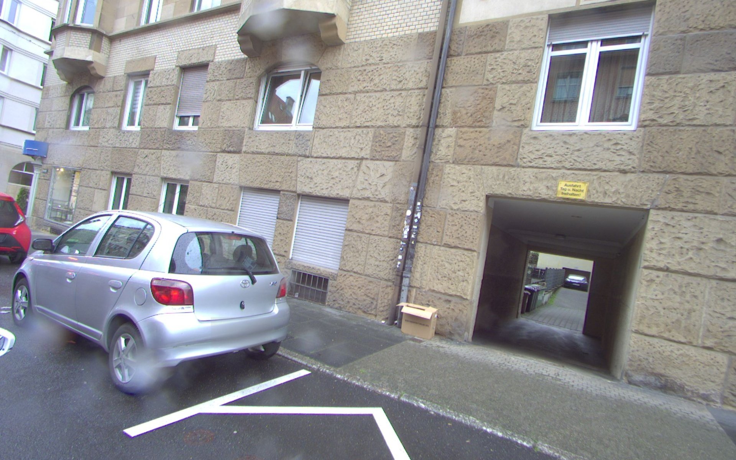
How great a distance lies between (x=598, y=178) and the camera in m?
5.40

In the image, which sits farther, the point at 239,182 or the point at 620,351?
the point at 239,182

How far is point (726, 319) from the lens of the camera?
4615 millimetres

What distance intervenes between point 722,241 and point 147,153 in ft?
43.4

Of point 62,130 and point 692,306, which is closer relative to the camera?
point 692,306

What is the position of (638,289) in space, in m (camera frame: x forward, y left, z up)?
(5.19, -3.70, -0.66)

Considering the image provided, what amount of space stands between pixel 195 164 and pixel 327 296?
5.55 metres

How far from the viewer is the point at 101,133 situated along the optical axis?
512 inches

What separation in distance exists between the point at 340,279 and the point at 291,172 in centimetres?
262

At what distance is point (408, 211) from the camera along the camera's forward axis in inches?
264

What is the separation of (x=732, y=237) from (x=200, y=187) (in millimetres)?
10498

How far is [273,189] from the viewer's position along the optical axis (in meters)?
8.66

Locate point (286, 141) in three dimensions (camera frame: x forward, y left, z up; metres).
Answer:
(8.51, 1.87, 2.13)

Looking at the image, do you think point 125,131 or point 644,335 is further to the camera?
point 125,131

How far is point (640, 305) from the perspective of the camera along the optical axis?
5.05 m

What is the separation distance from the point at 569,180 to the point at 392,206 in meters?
2.92

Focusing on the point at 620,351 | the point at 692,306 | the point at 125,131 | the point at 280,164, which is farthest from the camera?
the point at 125,131

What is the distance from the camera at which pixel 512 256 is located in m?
12.0

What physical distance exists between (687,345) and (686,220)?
1.53m

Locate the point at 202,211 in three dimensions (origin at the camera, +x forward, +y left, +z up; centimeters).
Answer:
(984, 434, 73)

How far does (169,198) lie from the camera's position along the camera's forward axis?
37.0ft

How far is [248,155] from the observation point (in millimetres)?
9129

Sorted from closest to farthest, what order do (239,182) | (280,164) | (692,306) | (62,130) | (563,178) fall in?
(692,306) < (563,178) < (280,164) < (239,182) < (62,130)
